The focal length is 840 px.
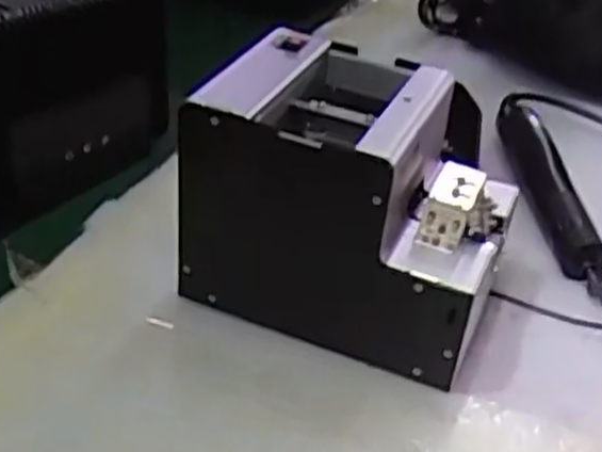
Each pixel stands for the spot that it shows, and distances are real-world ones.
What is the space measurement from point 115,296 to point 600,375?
0.979 ft

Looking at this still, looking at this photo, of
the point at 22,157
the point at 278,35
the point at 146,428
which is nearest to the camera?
the point at 146,428

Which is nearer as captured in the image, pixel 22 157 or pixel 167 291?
pixel 167 291

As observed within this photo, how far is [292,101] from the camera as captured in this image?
50.1 centimetres

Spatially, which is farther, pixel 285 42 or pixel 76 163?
pixel 76 163

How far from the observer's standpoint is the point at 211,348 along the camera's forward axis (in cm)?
50.9

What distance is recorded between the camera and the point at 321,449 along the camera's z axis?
452mm

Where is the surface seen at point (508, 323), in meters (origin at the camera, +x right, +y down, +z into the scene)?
(0.131, 0.061, 0.527)

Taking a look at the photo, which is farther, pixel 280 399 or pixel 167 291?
pixel 167 291

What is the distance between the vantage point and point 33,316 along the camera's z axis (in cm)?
51.3

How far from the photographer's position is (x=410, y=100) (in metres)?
0.481

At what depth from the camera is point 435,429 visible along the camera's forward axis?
0.462 metres

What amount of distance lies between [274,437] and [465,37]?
2.081 ft

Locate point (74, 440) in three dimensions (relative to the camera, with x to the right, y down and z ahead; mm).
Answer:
(-118, 112, 443)

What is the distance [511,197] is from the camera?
0.522 m

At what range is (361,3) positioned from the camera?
99.3cm

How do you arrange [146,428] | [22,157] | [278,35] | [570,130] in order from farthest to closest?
[570,130] > [22,157] > [278,35] > [146,428]

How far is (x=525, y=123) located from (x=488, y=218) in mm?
221

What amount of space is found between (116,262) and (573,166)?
44.5 cm

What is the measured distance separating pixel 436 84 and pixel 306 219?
12.5cm

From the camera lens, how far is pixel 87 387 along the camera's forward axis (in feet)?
1.545

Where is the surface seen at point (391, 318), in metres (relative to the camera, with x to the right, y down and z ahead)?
(0.052, 0.052, 0.479)

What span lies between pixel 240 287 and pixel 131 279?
3.29 inches
